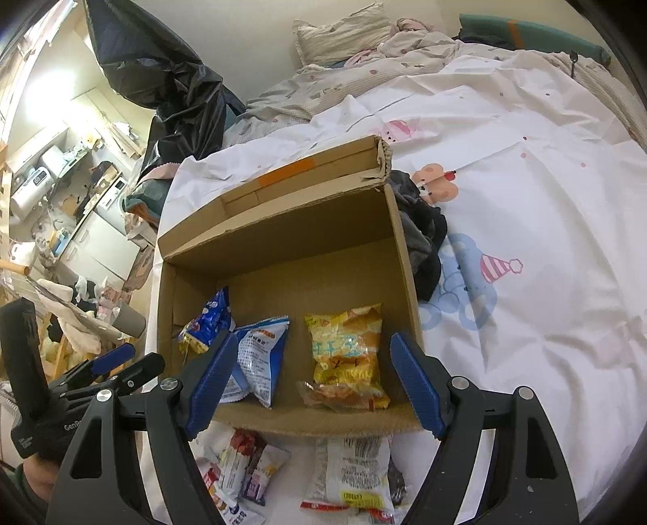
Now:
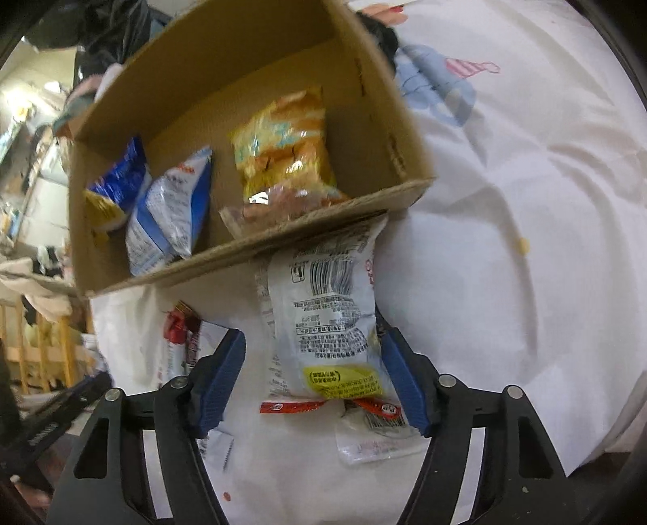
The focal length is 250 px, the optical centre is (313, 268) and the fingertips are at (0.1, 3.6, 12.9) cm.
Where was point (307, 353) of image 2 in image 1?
[345, 483]
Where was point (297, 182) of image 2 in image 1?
[355, 385]
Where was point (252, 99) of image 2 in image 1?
[326, 285]
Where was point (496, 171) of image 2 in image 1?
[493, 372]
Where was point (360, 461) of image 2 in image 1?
out of view
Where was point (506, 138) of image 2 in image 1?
[510, 343]
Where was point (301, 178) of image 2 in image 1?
[358, 383]
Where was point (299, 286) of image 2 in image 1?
[347, 450]
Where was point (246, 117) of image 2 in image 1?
[323, 307]
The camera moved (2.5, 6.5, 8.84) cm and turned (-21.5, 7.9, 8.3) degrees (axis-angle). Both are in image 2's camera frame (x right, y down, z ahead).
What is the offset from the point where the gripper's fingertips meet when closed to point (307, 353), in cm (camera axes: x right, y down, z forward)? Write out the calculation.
Same point in image 1: (345, 483)
Lens distortion: too large to triangulate
Depth ≈ 11.3 cm
Right of the camera ≈ -0.3 cm
Down from the camera ≈ 4.0 cm
Offset = (right, down, depth) - fingertips = (-0.3, 4.0, 11.3) - (0.1, 3.6, 12.9) = (-0.4, 0.4, -1.6) cm
If I closed now, would that point be between the fingertips? yes
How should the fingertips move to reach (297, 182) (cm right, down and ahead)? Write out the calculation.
Same point in image 1: (355, 385)
Lens distortion: too large to triangulate
Depth ≈ 13.5 cm
Right of the camera ≈ -0.9 cm
Down from the camera ≈ -4.9 cm
Offset = (right, down, depth) - fingertips = (-0.9, -4.9, 13.5) - (0.1, 3.6, 12.9) = (-1.0, -8.5, 0.6) cm
If I closed now, would that point be between the fingertips? no
